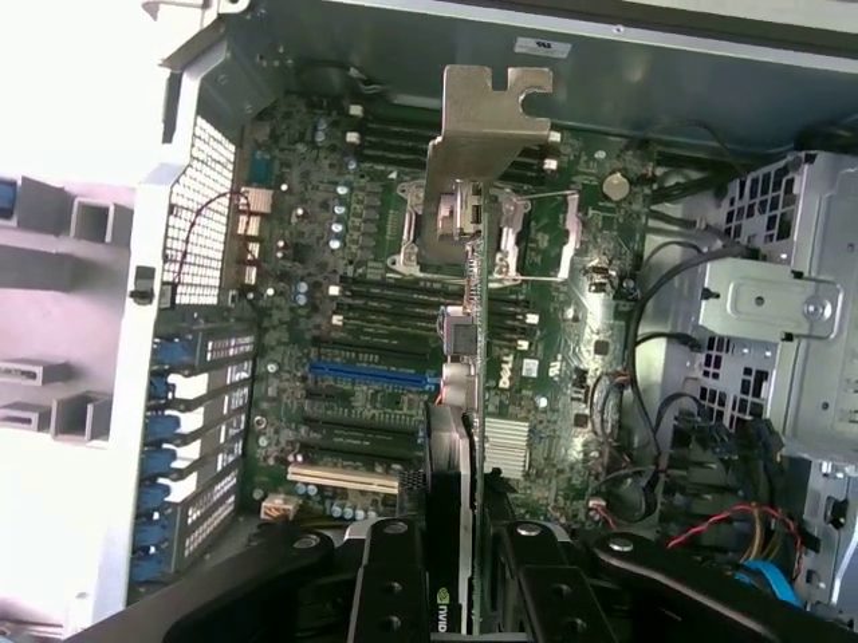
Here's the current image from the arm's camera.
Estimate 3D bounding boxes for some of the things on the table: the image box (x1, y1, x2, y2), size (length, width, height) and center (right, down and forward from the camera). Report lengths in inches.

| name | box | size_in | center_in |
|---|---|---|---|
| grey plastic block | [50, 394, 91, 439] | [1.3, 0.6, 1.7] | [-10.7, 2.9, 16.0] |

